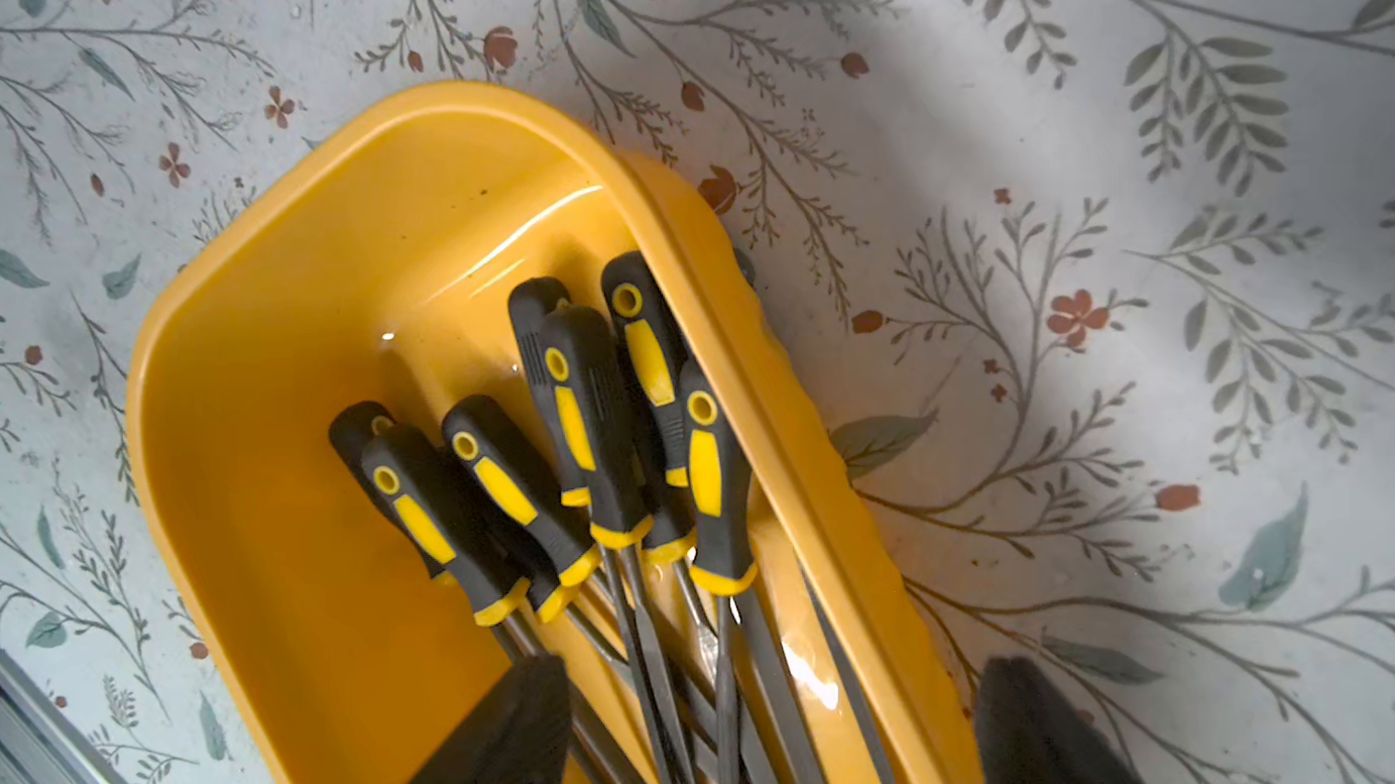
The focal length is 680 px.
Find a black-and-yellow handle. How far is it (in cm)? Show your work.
Location: (409, 471)
Edge pixels: (376, 435), (517, 606)
Apparent size = √((517 - 376)² + (606 - 435)²) = 222 px
True size ≈ 6.2 cm
Depth = focal length × true size / apparent size = 680 × 6.2 / 222 = 19.0 cm
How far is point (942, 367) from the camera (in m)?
0.18
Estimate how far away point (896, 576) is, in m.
0.18
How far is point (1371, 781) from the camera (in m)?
0.16
